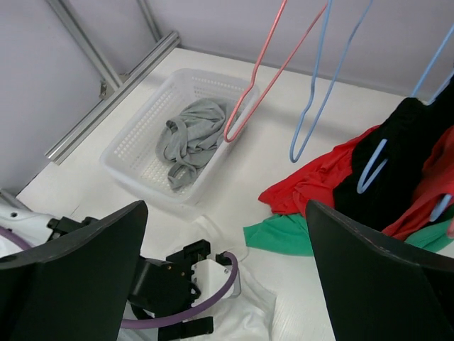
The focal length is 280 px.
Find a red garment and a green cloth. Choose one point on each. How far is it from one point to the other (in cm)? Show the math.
Red garment: at (314, 181), depth ≈ 53.1 cm
Green cloth: at (282, 234), depth ≈ 53.7 cm
Difference in the image plane ≈ 12.0 cm
Depth difference = 53.7 - 53.1 = 0.6 cm
Straight-line distance = √(difference in the image plane² + depth difference²) = √(12.0² + 0.6²) = 12.0 cm
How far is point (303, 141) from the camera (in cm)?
67.3
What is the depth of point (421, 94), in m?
0.689
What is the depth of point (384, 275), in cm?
7.5
